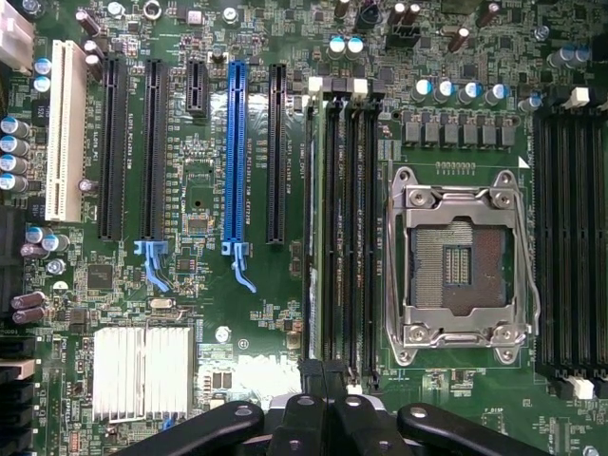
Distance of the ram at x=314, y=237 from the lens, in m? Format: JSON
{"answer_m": 0.18}
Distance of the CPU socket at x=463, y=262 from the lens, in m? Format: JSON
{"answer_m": 0.20}
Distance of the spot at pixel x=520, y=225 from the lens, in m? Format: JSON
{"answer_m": 0.20}
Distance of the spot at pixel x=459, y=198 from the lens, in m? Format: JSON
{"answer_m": 0.20}
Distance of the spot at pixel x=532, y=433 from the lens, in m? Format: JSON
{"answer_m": 0.20}
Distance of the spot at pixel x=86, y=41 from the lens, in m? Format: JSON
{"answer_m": 0.18}
